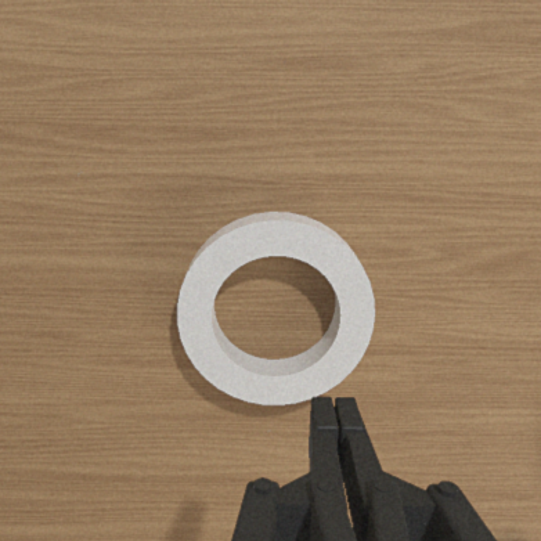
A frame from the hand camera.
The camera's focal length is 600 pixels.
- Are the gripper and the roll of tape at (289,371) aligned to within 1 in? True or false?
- false
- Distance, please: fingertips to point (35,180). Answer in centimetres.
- Looks like 24.6 cm.
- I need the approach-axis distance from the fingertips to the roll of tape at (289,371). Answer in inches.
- 6.6 in forward.
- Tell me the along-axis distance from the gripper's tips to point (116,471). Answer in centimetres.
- Roughly 18.7 cm.
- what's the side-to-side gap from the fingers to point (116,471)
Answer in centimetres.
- From here, 12.4 cm to the left.
